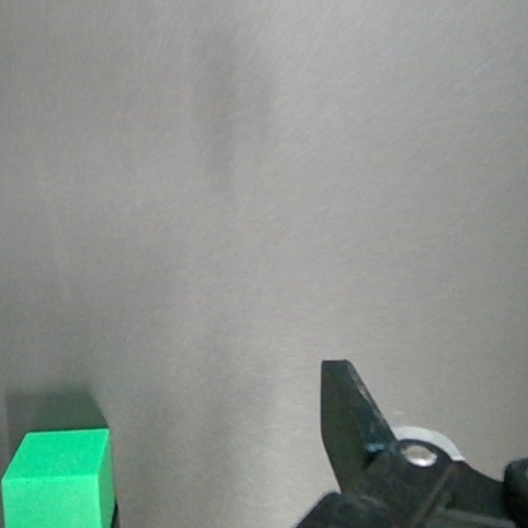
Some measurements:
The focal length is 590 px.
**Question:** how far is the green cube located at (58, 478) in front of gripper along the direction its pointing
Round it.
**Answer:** approximately 4 cm

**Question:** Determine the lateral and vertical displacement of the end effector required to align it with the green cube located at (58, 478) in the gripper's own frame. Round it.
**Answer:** left 4 cm, then down 5 cm

